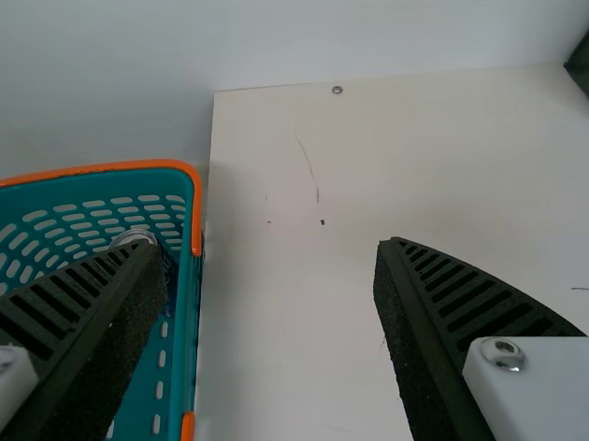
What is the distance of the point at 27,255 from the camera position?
436mm

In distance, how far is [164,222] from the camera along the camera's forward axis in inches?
18.33

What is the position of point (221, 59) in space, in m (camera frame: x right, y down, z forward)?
(-0.094, -0.206, 0.460)

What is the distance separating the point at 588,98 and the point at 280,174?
0.406 metres

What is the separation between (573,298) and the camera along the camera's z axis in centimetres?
34.0

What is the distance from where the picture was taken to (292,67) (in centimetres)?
47.8

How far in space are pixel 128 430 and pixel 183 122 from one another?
0.412 meters

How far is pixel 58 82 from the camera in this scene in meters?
0.470

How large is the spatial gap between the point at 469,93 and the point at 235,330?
0.416 m

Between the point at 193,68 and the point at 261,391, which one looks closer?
the point at 261,391

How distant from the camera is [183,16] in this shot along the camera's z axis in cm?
41.0

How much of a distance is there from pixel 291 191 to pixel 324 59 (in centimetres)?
18.9

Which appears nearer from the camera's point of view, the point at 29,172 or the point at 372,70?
the point at 372,70

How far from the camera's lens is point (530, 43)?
469mm

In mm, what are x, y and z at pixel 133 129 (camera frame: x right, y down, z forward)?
(-245, -138, 548)

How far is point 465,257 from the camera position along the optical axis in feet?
1.205

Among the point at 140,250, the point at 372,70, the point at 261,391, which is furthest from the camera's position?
the point at 372,70
